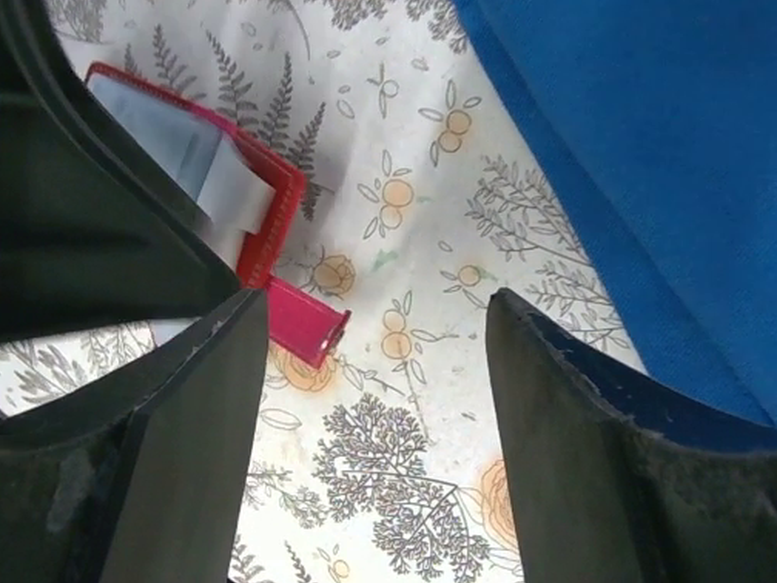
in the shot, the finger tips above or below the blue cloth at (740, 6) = below
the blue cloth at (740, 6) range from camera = 18.9 cm
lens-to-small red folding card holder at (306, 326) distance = 23.8 cm
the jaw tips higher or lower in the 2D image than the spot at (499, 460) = higher
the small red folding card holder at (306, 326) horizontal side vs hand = left
